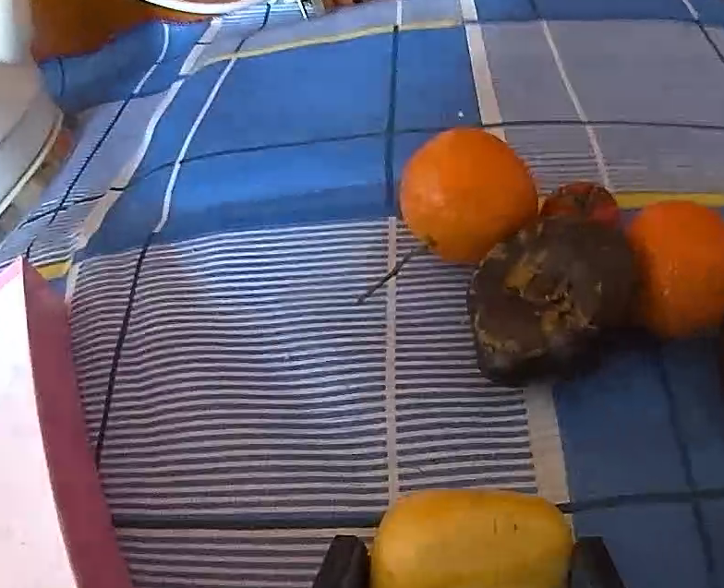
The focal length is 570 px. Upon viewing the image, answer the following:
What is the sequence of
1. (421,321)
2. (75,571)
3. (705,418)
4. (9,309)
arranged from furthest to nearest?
(9,309), (421,321), (705,418), (75,571)

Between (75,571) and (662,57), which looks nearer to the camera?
(75,571)

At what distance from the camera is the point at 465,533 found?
0.326 ft

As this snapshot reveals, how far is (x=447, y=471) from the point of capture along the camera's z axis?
0.444ft

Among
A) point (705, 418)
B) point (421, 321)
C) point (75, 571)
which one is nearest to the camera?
point (75, 571)

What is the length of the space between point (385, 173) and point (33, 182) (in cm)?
20.2

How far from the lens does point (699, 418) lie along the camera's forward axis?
0.424 ft

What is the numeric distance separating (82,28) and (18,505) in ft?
1.17

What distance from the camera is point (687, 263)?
0.419 ft

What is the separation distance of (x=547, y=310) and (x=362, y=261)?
70mm

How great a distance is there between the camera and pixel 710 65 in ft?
0.77

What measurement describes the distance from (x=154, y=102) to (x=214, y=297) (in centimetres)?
18.3

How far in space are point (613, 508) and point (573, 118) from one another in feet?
0.53

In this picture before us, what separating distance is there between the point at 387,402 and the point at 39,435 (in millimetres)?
96

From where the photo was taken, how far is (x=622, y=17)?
27.0 centimetres

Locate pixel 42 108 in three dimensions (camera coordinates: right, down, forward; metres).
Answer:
(-0.187, -0.114, 0.281)

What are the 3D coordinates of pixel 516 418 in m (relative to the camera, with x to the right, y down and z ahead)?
(0.040, 0.032, 0.141)

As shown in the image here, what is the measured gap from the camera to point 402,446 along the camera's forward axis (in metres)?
0.14

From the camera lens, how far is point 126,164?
0.26 metres

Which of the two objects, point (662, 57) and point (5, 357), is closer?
point (5, 357)

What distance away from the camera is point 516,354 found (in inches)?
5.22

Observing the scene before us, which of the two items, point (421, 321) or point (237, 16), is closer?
point (421, 321)

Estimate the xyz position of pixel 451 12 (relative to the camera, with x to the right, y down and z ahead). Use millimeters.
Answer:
(43, -165, 298)
